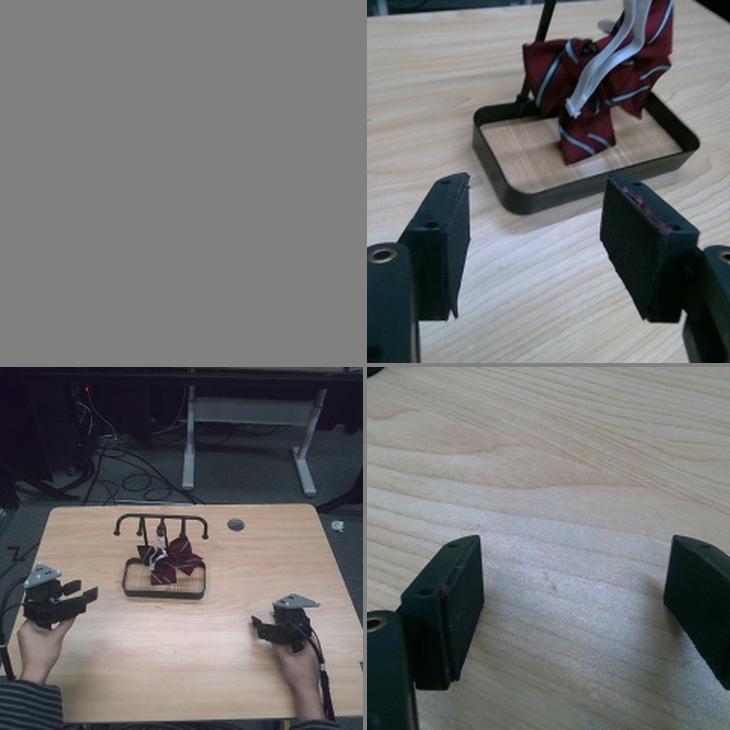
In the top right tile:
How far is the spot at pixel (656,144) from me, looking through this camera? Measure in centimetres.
Approx. 34.0 cm

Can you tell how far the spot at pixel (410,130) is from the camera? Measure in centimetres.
Approx. 27.9 cm

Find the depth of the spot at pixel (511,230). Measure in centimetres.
Approx. 24.7 cm

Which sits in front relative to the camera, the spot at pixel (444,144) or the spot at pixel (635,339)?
The spot at pixel (635,339)

